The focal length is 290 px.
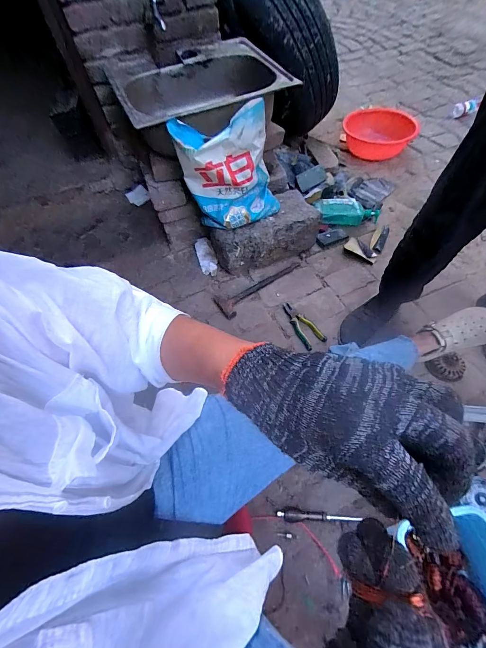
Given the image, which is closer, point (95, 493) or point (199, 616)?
point (95, 493)

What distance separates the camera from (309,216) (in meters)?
1.028

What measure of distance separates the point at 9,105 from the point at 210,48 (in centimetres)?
96.2

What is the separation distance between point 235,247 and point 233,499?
0.752 meters

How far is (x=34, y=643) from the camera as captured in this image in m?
0.187

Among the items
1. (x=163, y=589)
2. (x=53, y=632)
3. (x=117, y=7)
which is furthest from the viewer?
(x=117, y=7)

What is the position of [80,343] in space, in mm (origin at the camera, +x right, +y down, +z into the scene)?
(-142, 17, 253)

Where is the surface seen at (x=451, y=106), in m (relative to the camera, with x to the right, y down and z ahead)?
(1.189, -1.238, 1.651)

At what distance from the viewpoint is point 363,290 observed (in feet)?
3.576

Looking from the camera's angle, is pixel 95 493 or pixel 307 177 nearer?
pixel 95 493

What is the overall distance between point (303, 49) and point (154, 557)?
160.2 cm

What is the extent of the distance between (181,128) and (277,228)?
0.420 m

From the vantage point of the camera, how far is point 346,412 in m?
0.159

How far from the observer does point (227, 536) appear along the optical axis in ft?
1.578

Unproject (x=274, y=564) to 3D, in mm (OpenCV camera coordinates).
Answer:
(51, 382, 460)

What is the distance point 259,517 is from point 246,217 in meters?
0.883

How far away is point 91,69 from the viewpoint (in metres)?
1.009

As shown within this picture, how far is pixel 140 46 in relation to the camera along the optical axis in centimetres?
99.7

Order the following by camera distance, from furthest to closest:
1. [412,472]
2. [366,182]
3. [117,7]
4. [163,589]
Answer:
1. [366,182]
2. [117,7]
3. [163,589]
4. [412,472]

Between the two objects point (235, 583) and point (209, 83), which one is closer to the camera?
point (235, 583)

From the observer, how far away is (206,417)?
21.40 inches

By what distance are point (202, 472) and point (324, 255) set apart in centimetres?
96.6

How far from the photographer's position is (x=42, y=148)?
4.390 ft
